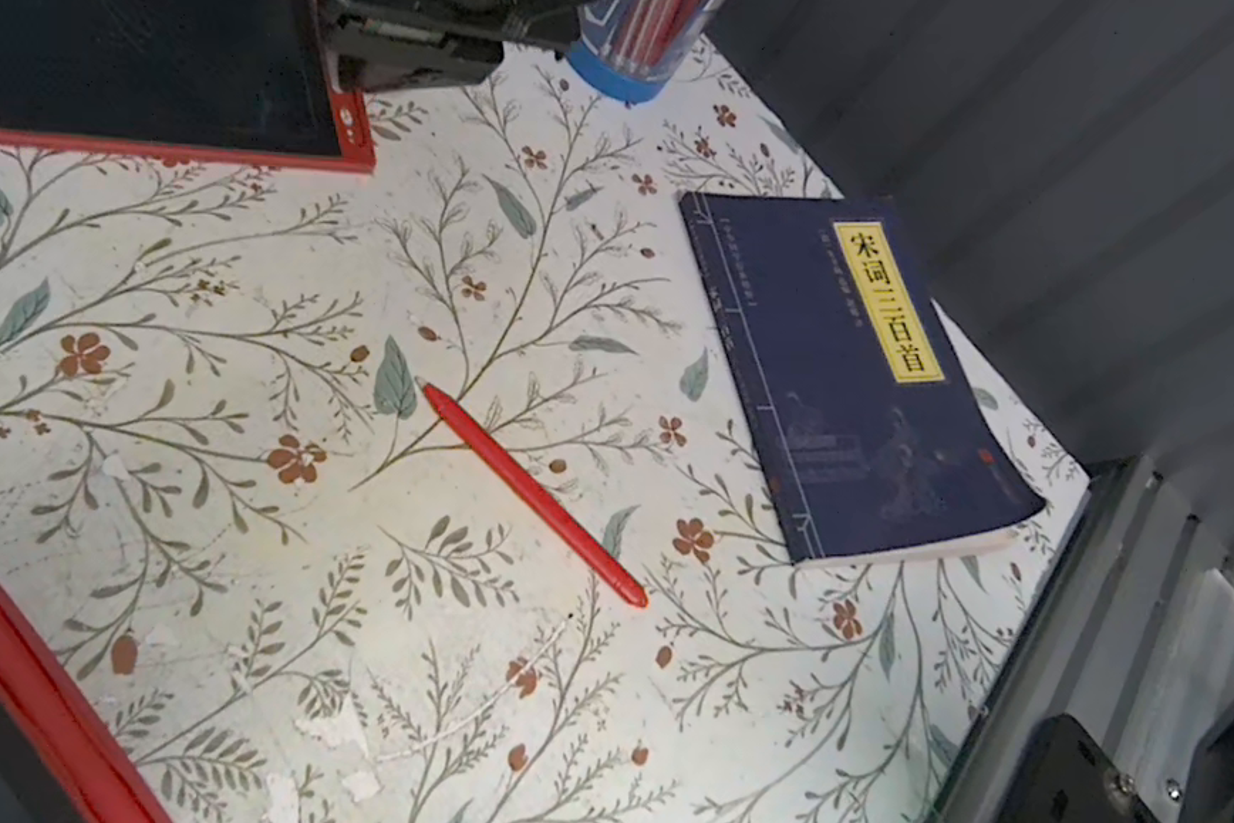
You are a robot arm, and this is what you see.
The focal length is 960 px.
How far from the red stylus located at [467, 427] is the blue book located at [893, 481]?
That's roughly 204 millimetres.
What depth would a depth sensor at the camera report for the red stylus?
Roughly 364 millimetres.
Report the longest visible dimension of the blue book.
Probably 184 millimetres.
